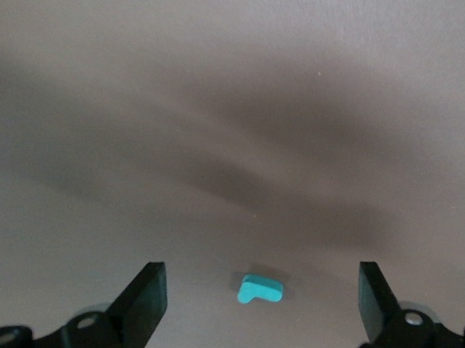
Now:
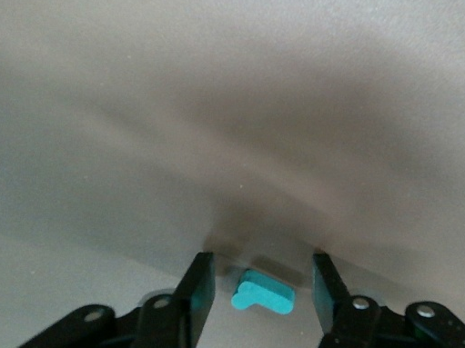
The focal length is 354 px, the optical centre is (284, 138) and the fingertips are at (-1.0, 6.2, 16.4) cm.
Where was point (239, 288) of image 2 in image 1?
[241, 287]
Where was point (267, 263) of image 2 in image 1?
[261, 267]
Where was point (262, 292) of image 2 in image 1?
[259, 288]
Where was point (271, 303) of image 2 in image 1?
[266, 295]
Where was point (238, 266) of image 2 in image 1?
[240, 271]
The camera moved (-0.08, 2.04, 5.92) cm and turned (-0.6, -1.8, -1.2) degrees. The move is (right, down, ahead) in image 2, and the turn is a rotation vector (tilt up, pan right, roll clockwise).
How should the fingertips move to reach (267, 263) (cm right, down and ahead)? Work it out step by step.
In image 1: (261, 267)
Lens distortion: small
Corrected for the turn = (261, 267) rotated by (0.6, 1.8, 1.2) degrees = (270, 262)
Disparity in x = 270 - 267 = 3 px, too small to triangulate
Estimated depth ≈ 15.4 cm
Right of the camera = (x - centre x) × depth / focal length = (267 - 284) × 15.4 / 354 = -0.7 cm
Down from the camera = (y - centre y) × depth / focal length = (263 - 138) × 15.4 / 354 = 5.4 cm
Offset = (right, down, depth) - fingertips = (-0.7, 5.4, 15.4) - (-1.0, 6.2, 16.4) = (0.3, -0.8, -1.0) cm
Between the fingers? yes
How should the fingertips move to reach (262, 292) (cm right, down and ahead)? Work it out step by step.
In image 1: (259, 288)
Lens distortion: small, but the parallax is too slight for a reliable depth
Estimated depth ≈ 15.2 cm
Right of the camera = (x - centre x) × depth / focal length = (262 - 284) × 15.2 / 354 = -0.9 cm
Down from the camera = (y - centre y) × depth / focal length = (292 - 138) × 15.2 / 354 = 6.6 cm
Offset = (right, down, depth) - fingertips = (-0.9, 6.6, 15.2) - (-1.0, 6.2, 16.4) = (0.1, 0.4, -1.2) cm
Between the fingers? yes
